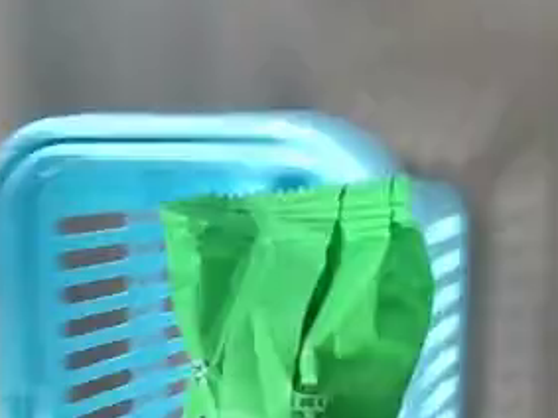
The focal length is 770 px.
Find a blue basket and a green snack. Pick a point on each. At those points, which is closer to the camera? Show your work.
Blue basket: pixel (87, 365), depth ≈ 43.8 cm
Green snack: pixel (302, 290), depth ≈ 14.4 cm
Comparison: 14.4 < 43.8
Closer to the camera: green snack
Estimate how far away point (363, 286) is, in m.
0.140
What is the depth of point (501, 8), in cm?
42.6
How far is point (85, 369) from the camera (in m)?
0.438
